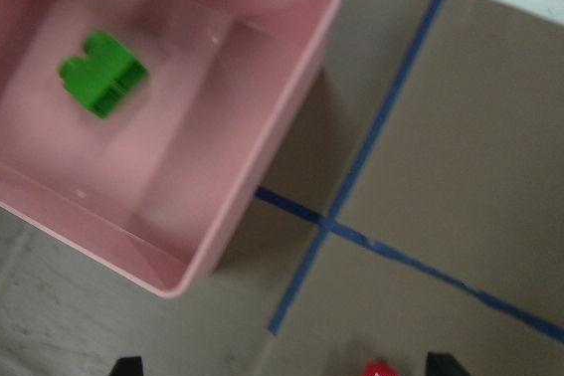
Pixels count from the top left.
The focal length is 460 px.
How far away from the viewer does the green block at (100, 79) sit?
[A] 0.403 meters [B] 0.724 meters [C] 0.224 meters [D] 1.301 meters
[A]
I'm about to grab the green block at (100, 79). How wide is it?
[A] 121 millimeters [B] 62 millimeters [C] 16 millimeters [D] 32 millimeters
[B]
